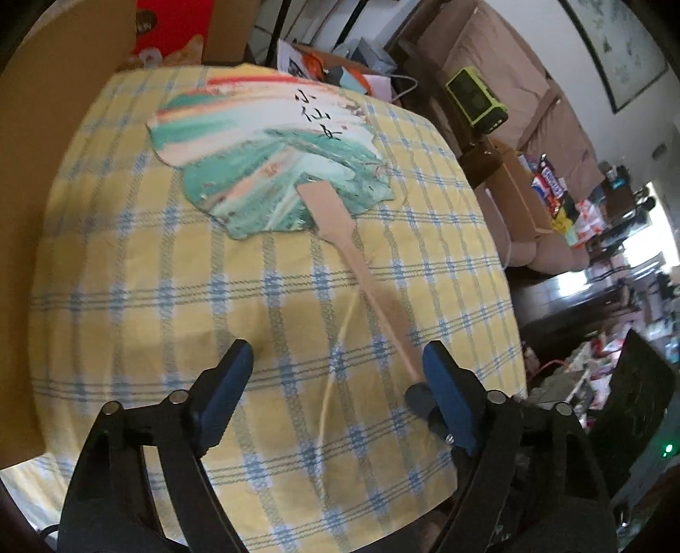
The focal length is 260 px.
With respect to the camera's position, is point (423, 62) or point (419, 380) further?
point (423, 62)

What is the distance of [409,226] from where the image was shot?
20.0cm

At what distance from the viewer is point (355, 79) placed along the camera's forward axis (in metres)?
0.53

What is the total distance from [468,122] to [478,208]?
321 millimetres

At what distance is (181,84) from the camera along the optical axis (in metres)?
0.16

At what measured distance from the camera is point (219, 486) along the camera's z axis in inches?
3.49

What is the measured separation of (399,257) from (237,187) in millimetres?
120

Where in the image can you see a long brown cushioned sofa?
[548, 106]

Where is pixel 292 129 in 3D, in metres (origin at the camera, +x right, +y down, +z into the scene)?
(-0.036, -0.115, 0.184)

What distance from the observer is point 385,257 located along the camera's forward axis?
0.588 ft

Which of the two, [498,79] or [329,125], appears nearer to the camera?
[329,125]

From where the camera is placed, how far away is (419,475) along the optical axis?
13.0cm

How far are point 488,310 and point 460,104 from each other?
1.569 feet

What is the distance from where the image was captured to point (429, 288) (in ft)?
0.61

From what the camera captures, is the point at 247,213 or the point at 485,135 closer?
the point at 247,213

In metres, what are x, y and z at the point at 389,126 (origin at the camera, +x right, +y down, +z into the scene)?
(0.056, -0.158, 0.246)

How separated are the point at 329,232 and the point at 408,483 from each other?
0.17m

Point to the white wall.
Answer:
(656, 96)

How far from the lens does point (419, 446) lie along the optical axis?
139 mm
